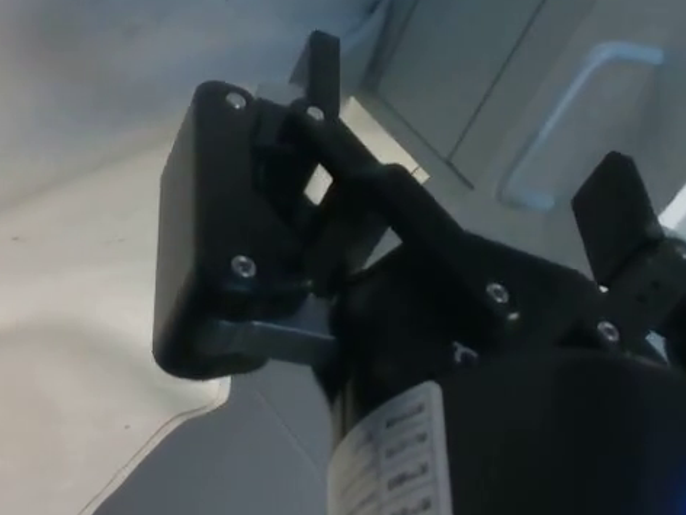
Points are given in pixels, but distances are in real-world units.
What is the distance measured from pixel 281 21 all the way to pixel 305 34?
1.02 inches

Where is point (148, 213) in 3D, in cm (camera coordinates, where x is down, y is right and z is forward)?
(-2.8, -12.4, 56.3)

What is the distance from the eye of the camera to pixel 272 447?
1.46m

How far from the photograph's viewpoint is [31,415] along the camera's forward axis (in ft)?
2.16

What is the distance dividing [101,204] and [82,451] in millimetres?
314

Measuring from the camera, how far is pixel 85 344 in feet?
2.07

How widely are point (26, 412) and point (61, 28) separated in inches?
13.35

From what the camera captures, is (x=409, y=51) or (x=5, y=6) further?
(x=409, y=51)

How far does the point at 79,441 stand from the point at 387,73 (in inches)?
15.84

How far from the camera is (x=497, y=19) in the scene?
50.9 cm

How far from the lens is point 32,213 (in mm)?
494

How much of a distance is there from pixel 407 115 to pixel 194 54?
15.8 centimetres

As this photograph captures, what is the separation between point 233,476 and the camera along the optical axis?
1.50m

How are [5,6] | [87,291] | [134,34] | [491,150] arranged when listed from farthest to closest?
[87,291], [491,150], [134,34], [5,6]

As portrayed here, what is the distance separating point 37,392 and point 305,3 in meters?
0.34

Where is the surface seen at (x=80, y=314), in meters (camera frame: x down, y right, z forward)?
(0.039, -0.177, 0.601)

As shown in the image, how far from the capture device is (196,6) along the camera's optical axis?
1.501 feet

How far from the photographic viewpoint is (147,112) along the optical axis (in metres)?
0.49

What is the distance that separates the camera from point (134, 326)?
2.153 feet

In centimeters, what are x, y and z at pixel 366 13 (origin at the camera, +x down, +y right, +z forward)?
(-15.3, 1.5, 55.4)

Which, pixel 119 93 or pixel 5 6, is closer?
pixel 5 6

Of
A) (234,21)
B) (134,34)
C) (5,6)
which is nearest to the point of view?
(5,6)

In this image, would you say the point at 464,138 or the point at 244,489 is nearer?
the point at 464,138
